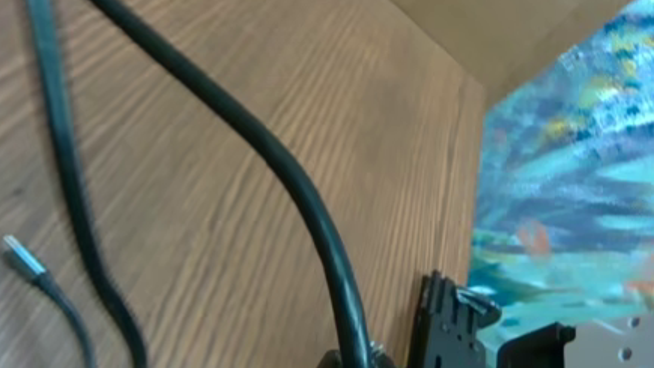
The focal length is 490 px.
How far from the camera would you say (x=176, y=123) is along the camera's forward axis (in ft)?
1.299

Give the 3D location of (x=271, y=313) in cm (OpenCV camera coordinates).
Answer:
(-4.0, 9.5, 36.1)

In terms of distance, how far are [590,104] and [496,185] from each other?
8.99 inches

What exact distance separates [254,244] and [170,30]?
20.5cm

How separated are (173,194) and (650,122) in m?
0.729

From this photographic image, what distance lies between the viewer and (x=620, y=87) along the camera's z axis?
0.711 metres

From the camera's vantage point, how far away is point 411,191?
52.3 centimetres

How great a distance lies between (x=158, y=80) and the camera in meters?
0.406

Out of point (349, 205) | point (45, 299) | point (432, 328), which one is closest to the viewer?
point (45, 299)

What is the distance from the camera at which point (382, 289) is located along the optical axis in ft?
1.417

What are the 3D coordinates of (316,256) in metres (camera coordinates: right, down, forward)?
(-0.008, 0.062, 0.417)

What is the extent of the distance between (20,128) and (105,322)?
0.450 ft

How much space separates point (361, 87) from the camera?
56.2cm

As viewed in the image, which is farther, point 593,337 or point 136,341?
point 136,341

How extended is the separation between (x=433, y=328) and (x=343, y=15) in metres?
0.397

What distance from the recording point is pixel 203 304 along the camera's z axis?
1.105ft

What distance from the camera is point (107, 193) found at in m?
0.337

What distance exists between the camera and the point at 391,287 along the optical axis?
43.9 cm

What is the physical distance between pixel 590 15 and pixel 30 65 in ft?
2.132

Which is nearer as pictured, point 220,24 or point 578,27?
point 220,24

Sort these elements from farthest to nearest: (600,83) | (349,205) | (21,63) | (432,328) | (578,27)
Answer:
(600,83) > (578,27) > (349,205) > (432,328) > (21,63)

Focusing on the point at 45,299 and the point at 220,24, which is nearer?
the point at 45,299

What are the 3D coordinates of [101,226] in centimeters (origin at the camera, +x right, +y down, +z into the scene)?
(-14.4, 2.7, 32.4)
